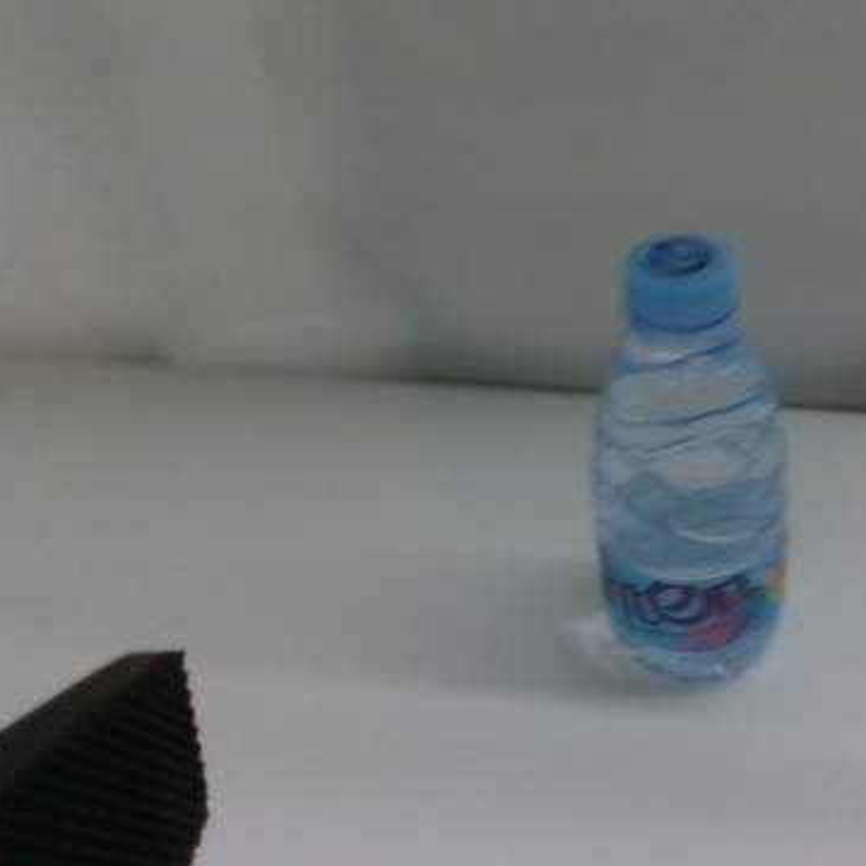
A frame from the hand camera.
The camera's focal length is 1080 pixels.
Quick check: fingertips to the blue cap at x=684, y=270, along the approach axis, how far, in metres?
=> The blue cap at x=684, y=270 is 0.191m ahead.
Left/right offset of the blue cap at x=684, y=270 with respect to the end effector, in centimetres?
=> Best guess: 1.4cm to the right.
